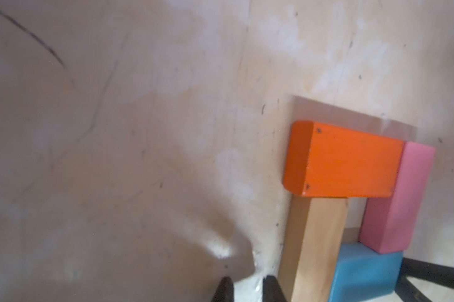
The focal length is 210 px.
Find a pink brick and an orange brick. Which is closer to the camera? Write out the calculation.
Pink brick: pixel (390, 213), depth ≈ 11.6 cm
Orange brick: pixel (342, 163), depth ≈ 9.2 cm
Compare the depths: 9.2 < 11.6
Answer: orange brick
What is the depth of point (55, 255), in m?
0.068
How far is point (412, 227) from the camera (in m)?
0.128
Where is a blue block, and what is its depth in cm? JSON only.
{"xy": [367, 272], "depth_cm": 11.8}
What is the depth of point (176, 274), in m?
0.086
